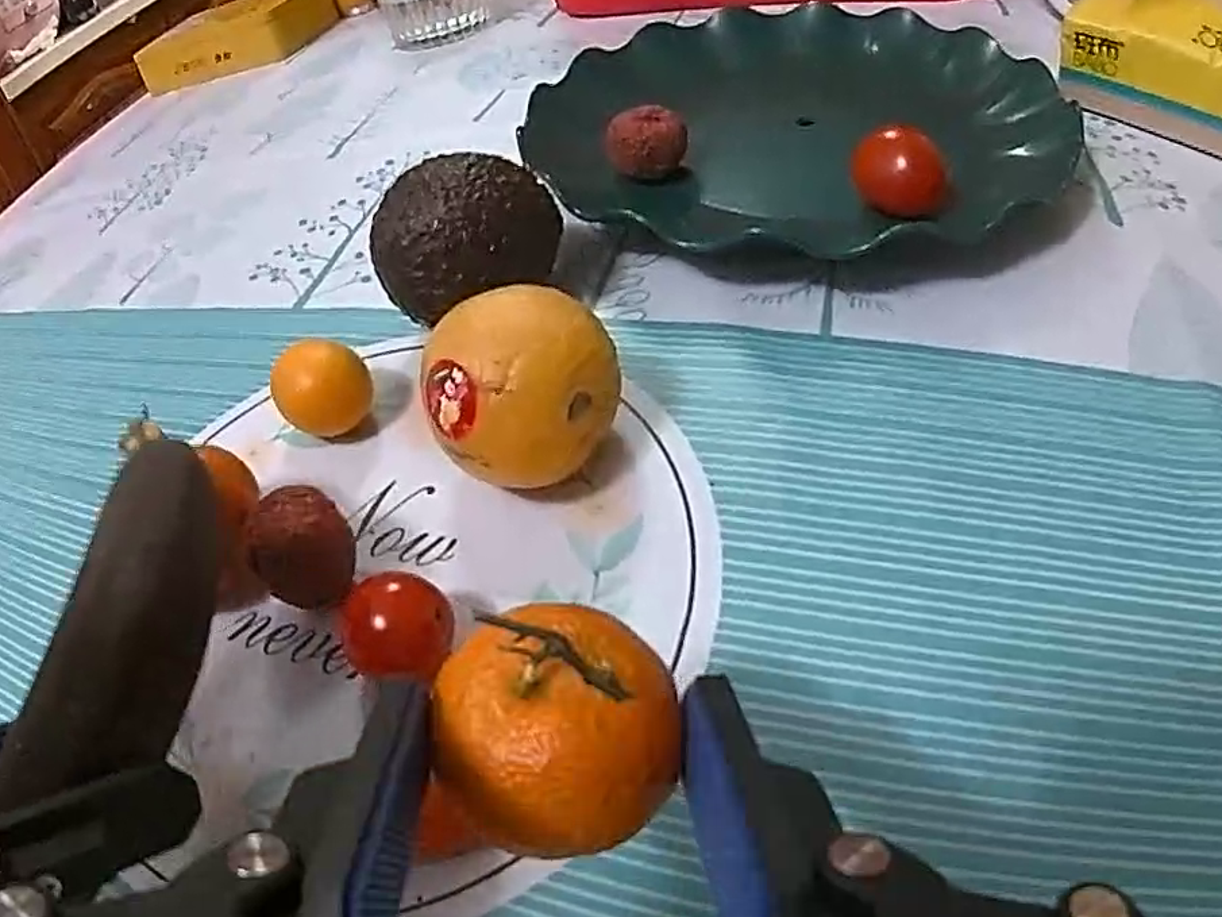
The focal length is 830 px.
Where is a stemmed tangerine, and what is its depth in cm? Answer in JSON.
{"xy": [552, 729], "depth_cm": 10.7}
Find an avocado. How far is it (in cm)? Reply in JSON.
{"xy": [465, 237], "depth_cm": 24.3}
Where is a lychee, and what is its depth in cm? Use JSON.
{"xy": [647, 142], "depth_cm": 30.3}
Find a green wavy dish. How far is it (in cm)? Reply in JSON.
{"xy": [795, 149], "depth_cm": 31.4}
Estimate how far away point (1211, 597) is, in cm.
15.8
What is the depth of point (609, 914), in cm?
15.2
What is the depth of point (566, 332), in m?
0.207
